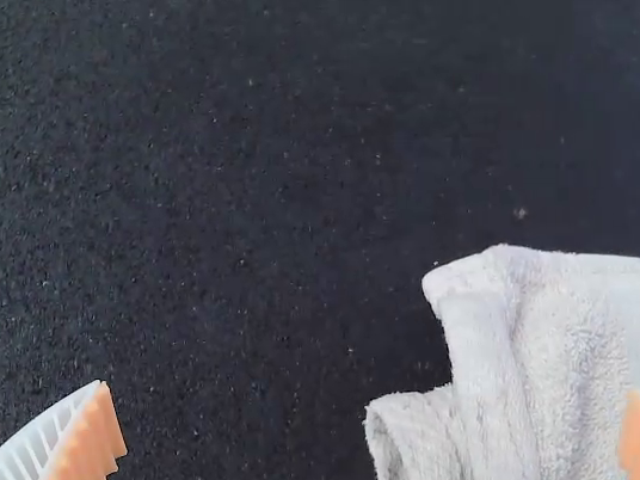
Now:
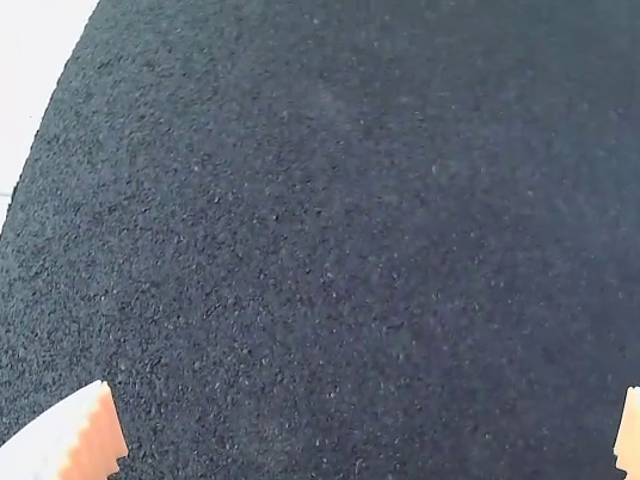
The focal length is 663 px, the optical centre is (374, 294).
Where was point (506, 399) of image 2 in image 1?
[238, 253]
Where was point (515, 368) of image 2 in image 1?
[247, 214]
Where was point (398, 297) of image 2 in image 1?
[105, 159]
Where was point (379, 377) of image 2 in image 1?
[88, 254]
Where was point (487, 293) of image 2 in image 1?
[209, 132]
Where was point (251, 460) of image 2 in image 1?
out of view
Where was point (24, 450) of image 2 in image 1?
on the gripper
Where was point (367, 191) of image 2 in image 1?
[77, 54]
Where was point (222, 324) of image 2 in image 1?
out of view
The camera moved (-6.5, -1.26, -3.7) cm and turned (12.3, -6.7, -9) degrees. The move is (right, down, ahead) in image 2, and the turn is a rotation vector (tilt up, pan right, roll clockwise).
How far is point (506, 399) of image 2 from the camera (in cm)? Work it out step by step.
In image 1: (238, 253)
Lens distortion: small
Without the rotation = (238, 253) rotated by (-12.3, 6.7, 9) degrees = (313, 381)
Shift in x = 313 - 506 = -193 px
Pixels from centre = 313 - 374 = -61 px
Depth = (focal length × move right - pixels from centre × move ahead) / shift = (663 × (-6.5) - (-61) × (-3.7)) / (-193) = (-4309.5 - 225.7) / (-193) = -4535.2 / (-193) = 23.5 cm
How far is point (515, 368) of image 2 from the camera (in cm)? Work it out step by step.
In image 1: (247, 214)
Lens distortion: small
Without the rotation = (247, 214) rotated by (-12.3, 6.7, 9) degrees = (329, 344)
Shift in x = 329 - 515 = -186 px
Pixels from centre = 329 - 374 = -45 px
Depth = (focal length × move right - pixels from centre × move ahead) / shift = (663 × (-6.5) - (-45) × (-3.7)) / (-186) = (-4309.5 - 166.5) / (-186) = -4476 / (-186) = 24.1 cm
